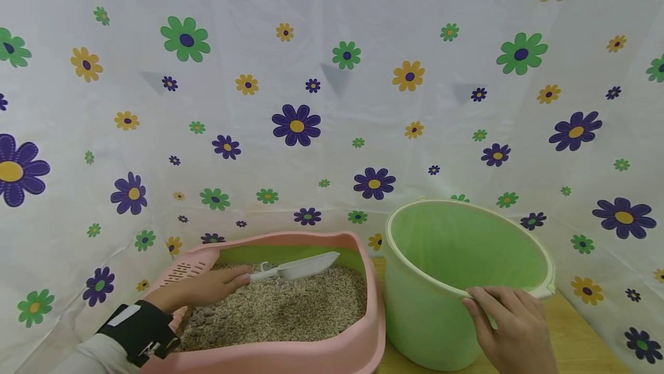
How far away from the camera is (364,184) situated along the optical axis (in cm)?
63.2

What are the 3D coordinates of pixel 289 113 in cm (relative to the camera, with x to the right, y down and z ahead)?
(-10.4, -15.9, 51.7)

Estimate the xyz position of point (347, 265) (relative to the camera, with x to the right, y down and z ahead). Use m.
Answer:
(0.012, 0.227, 0.687)

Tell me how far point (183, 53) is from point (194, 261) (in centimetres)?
47.2

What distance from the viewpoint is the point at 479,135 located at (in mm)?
561

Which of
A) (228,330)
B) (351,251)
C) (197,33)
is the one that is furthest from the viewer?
(351,251)

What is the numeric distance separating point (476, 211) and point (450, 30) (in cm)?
37.1

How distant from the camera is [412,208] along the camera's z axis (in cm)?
56.3

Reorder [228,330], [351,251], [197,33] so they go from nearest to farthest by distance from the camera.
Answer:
[197,33]
[228,330]
[351,251]

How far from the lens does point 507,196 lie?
650 millimetres

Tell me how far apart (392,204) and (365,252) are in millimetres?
164

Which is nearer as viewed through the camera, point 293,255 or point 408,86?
point 408,86

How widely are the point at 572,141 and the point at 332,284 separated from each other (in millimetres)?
640

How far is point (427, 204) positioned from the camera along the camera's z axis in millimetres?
559

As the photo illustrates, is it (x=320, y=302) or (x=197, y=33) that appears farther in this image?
(x=320, y=302)

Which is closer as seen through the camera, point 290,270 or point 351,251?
point 290,270

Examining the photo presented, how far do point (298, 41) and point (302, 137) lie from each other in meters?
0.19

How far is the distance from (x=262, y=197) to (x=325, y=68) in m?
0.35

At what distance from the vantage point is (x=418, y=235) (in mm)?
580

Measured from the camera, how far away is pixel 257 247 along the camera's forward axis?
66.7 cm

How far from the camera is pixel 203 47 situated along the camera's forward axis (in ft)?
1.49

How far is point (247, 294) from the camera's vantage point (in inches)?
24.69

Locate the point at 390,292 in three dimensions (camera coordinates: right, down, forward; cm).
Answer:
(8.9, 22.0, 49.5)
